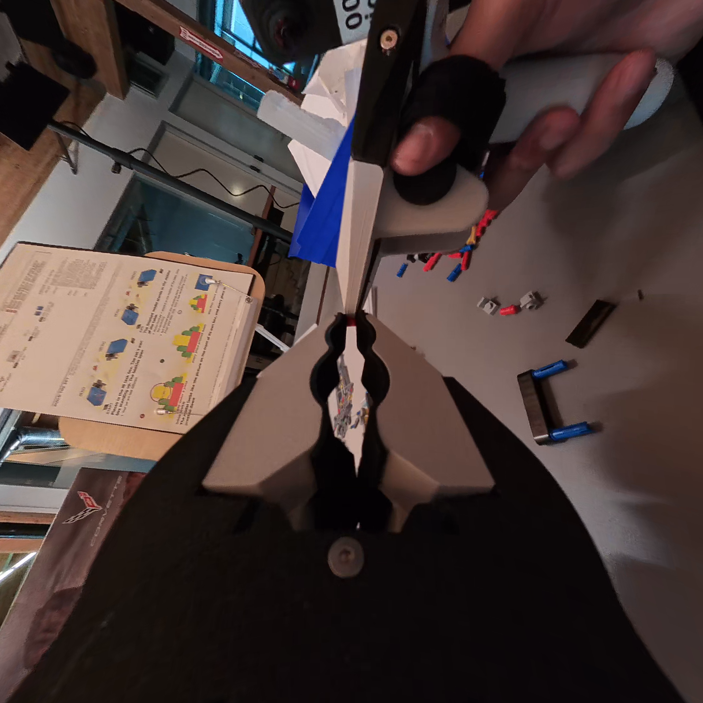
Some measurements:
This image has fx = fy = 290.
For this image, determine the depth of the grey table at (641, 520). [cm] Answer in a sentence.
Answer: The range from the camera to the grey table at (641, 520) is 11.2 cm.
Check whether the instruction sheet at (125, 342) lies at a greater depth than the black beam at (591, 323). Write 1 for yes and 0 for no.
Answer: 1
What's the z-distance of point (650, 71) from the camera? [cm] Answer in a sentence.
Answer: From the viewpoint of this photo, point (650, 71) is 10.7 cm away.
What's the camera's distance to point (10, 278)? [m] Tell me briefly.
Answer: Along the camera's viewing axis, point (10, 278) is 0.510 m out.
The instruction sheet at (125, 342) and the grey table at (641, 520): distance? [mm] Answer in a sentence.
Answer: As the crow flies, the instruction sheet at (125, 342) to the grey table at (641, 520) is 599 mm.
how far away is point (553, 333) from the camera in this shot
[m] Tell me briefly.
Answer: The distance between the lens and point (553, 333) is 0.162 m.
